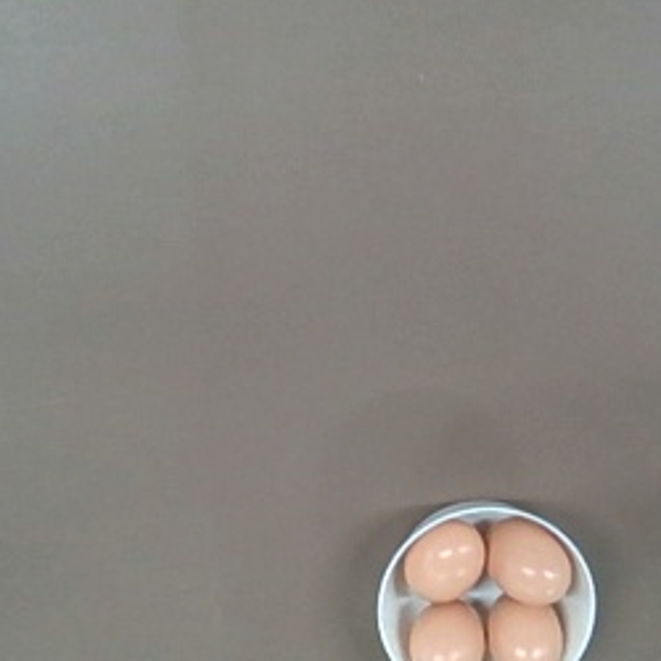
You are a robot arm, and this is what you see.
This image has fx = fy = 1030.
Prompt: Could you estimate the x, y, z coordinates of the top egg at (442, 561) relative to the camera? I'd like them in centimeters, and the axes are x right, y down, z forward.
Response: (3.5, 11.4, 54.7)

